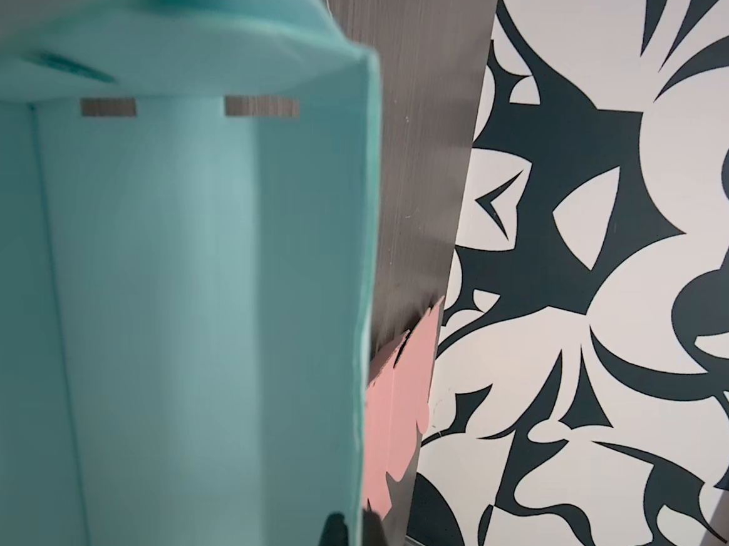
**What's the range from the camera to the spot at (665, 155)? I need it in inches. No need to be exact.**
19 in

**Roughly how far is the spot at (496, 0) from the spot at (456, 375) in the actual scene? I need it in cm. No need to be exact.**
47 cm

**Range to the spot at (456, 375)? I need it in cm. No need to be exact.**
65 cm

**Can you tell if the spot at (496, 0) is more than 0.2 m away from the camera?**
yes

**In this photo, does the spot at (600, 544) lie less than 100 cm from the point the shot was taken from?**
yes

